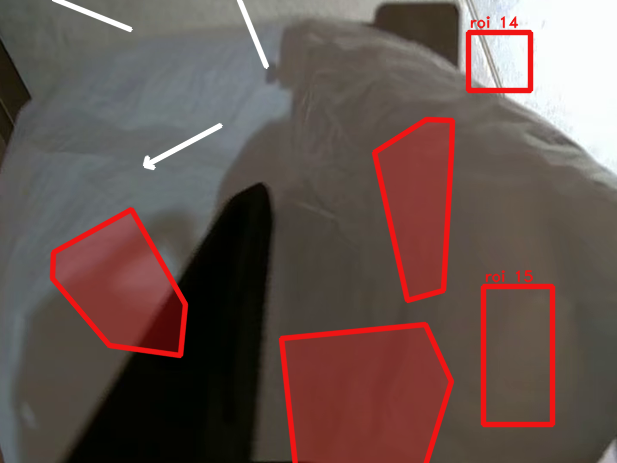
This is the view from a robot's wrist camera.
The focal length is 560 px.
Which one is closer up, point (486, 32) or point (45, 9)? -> point (486, 32)
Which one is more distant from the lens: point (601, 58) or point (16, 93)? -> point (16, 93)
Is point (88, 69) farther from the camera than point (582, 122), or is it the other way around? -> point (88, 69)
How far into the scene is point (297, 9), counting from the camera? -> 344mm
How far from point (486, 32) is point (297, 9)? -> 114mm
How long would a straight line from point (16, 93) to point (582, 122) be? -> 390mm
